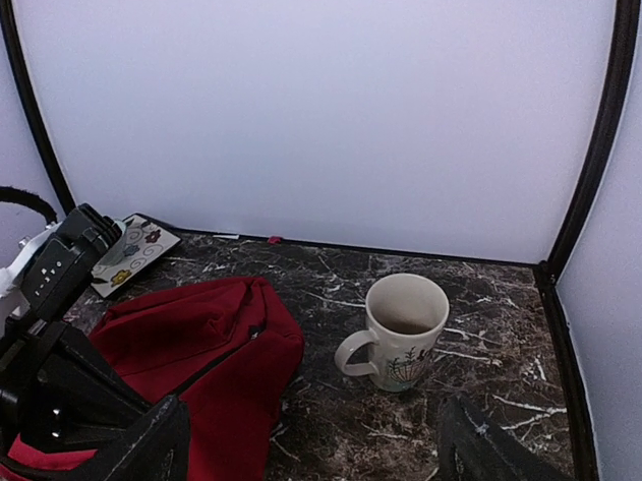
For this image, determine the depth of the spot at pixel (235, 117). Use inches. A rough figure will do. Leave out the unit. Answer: 23
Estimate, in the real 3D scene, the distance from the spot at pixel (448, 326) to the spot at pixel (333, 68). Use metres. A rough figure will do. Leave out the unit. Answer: 0.43
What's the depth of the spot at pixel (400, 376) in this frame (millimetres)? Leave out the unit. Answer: 388
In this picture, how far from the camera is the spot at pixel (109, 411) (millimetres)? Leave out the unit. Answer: 139
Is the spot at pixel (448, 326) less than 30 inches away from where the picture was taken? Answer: yes
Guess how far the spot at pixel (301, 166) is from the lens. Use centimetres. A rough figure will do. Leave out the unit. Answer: 61
